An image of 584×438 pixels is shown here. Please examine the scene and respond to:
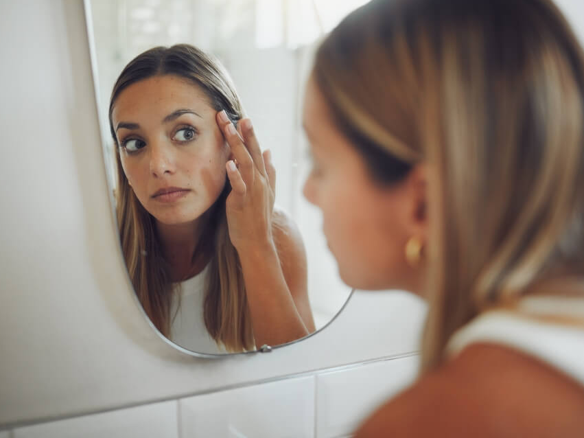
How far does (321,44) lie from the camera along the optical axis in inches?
15.8

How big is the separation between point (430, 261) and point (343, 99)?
0.43ft

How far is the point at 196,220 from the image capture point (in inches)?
23.5

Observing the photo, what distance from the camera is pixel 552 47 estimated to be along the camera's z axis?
34 centimetres

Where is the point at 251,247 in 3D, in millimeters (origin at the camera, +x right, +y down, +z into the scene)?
(-48, 34, 623)

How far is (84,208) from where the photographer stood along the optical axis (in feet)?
1.96

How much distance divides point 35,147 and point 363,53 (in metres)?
0.39

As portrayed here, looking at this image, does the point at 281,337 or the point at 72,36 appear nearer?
the point at 72,36

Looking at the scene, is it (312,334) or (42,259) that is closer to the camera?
(42,259)

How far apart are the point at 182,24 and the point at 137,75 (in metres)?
0.08

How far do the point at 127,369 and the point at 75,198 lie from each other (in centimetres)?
21

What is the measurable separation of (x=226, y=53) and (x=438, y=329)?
0.39 metres

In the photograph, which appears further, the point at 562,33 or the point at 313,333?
the point at 313,333

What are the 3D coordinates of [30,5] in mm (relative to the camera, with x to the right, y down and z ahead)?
(-272, -223, 552)

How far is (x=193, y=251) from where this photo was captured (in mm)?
606

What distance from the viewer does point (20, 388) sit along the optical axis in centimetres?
60

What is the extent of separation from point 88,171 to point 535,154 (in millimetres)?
463

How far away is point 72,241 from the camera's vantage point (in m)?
0.60

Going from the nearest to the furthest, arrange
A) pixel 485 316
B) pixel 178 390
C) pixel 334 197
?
pixel 485 316 < pixel 334 197 < pixel 178 390

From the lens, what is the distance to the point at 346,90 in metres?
0.37

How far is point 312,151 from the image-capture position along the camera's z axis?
0.43 meters

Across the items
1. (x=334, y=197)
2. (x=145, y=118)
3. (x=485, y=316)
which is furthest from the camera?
(x=145, y=118)

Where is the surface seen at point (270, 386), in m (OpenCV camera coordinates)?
(-0.03, 0.23, 0.71)
